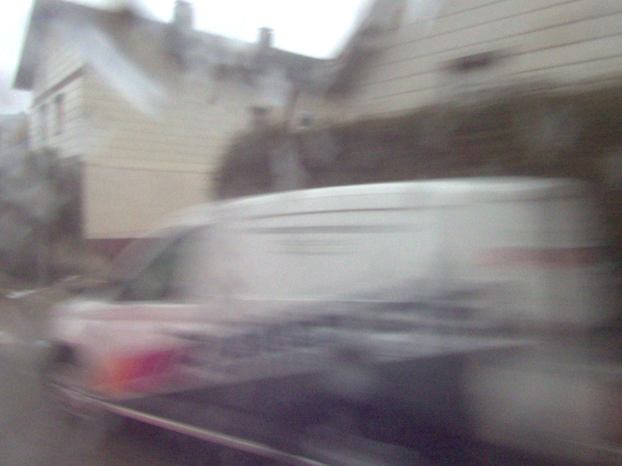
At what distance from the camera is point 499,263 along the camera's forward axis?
2.43 m

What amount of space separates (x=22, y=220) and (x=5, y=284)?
2.82 meters

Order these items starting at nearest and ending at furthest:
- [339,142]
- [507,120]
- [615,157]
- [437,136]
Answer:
1. [615,157]
2. [507,120]
3. [437,136]
4. [339,142]

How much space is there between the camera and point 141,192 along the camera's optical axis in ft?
50.9

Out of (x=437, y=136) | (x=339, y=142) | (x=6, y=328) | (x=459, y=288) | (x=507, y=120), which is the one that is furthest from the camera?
(x=6, y=328)

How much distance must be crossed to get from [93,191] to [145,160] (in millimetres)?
1879

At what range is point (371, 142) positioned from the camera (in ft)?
22.5

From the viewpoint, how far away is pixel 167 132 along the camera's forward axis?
16.2 metres

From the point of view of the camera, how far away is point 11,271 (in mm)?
14051

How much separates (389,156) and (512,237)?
14.4ft

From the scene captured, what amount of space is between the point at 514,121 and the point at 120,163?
1225cm

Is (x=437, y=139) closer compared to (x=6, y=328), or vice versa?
(x=437, y=139)

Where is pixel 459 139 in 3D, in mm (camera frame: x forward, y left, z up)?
(6071, -1601, 994)

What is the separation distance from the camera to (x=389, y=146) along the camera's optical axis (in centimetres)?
668

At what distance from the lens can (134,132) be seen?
15.5 m

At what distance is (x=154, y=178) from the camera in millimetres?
15759

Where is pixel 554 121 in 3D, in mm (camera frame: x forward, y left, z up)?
(5428, -2318, 1042)

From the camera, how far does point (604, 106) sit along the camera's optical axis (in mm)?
5155

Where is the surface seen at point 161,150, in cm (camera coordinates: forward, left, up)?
(1609, 456, 246)

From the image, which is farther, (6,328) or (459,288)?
(6,328)

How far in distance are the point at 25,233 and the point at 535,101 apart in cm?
1230

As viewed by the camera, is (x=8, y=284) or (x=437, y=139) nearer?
(x=437, y=139)

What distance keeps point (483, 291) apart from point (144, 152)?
48.3 feet
